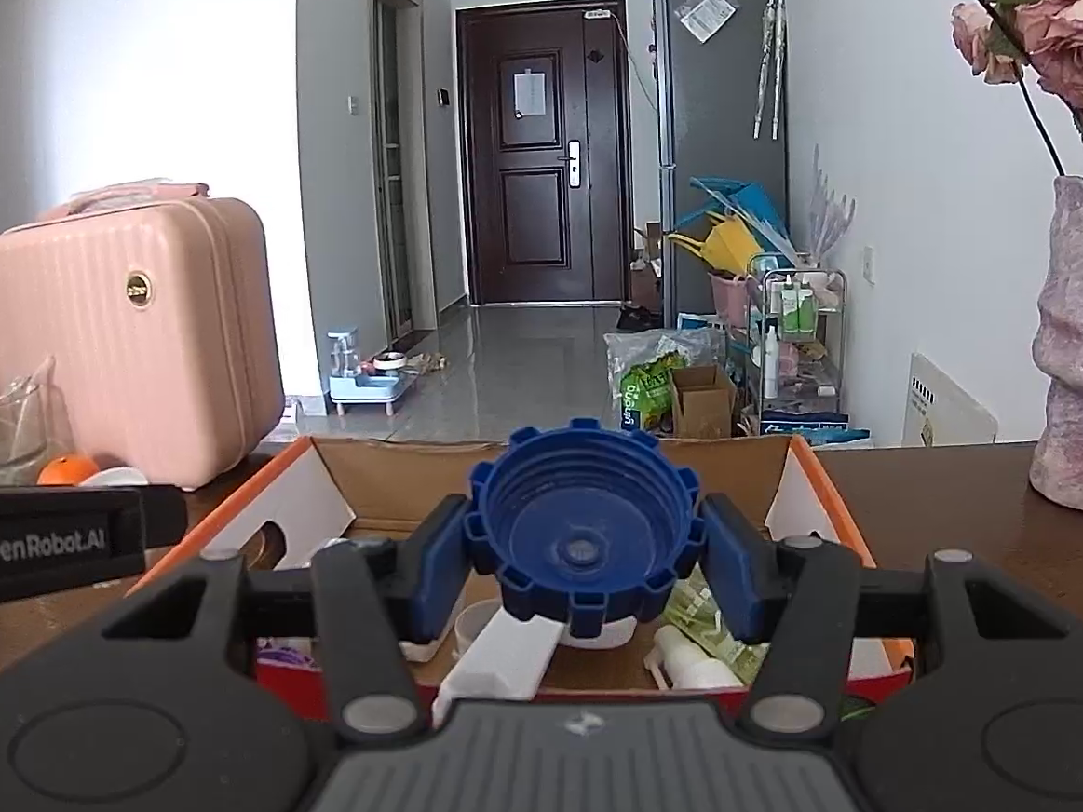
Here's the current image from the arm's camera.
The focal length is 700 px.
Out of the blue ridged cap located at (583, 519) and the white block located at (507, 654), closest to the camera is the blue ridged cap.
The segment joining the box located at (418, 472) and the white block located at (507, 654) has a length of 24.7 cm.
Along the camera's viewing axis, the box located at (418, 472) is 44.4 cm out.
